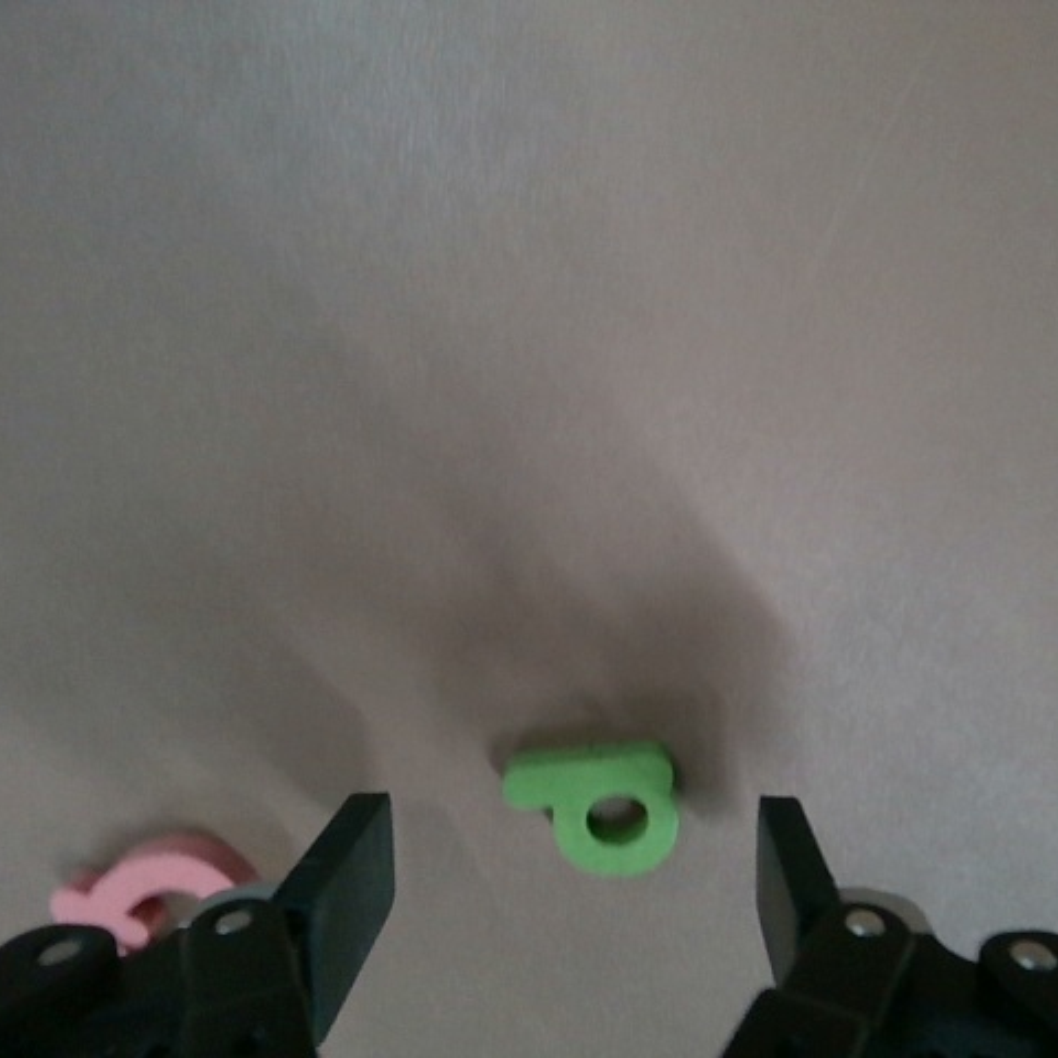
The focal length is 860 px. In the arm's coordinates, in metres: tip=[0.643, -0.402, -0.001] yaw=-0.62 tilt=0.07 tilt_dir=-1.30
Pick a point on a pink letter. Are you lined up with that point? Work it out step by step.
Pink letter: at (146, 880)
Where the gripper would land: (572, 861)
Offset right in the picture ≈ -0.080 m
Offset up in the picture ≈ 0.000 m
Picture right, in the arm's axes = (cos(yaw), sin(yaw)) = (cos(-0.62), sin(-0.62)) = (0.814, -0.581)
Picture up, in the arm's axes = (-sin(yaw), cos(yaw)) = (0.581, 0.814)
Move = offset right × picture right + offset up × picture up = -0.080 × (0.814, -0.581) + 0.000 × (0.581, 0.814) = (-0.065, 0.046) m
New position = tip + move = (0.643, -0.402) + (-0.065, 0.046) = (0.578, -0.356) m
Length of the move = √((-0.065)² + 0.046²) = 0.080 m
Lined up (within 0.02 m)? 0.080 ≥ 0.02, so no
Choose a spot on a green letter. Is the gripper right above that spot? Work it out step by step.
Green letter: at (600, 801)
Where the gripper would land: (572, 861)
Offset right in the picture ≈ 0.005 m
Offset up in the picture ≈ 0.011 m
Picture right, in the arm's axes = (cos(yaw), sin(yaw)) = (cos(-0.62), sin(-0.62)) = (0.814, -0.581)
Picture up, in the arm's axes = (-sin(yaw), cos(yaw)) = (0.581, 0.814)
Move = offset right × picture right + offset up × picture up = 0.005 × (0.814, -0.581) + 0.011 × (0.581, 0.814) = (0.010, 0.006) m
New position = tip + move = (0.643, -0.402) + (0.010, 0.006) = (0.653, -0.396) m
Length of the move = √(0.010² + 0.006²) = 0.012 m
Lined up (within 0.02 m)? 0.012 < 0.02, so yes
